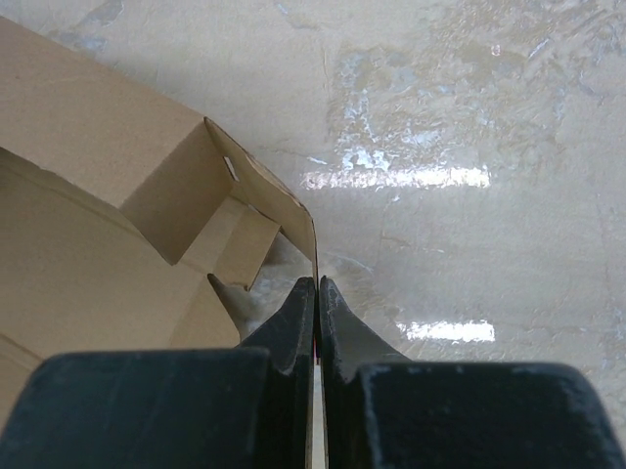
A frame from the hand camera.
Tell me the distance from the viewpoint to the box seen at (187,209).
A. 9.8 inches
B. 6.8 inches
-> B
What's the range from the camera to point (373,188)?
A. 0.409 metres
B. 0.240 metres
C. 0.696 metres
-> B
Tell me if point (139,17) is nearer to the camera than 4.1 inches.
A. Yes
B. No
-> B
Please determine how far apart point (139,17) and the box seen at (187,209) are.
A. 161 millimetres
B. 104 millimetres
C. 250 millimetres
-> A
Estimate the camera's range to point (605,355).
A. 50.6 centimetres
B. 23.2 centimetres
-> B
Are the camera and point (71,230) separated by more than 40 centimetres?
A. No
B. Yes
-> A
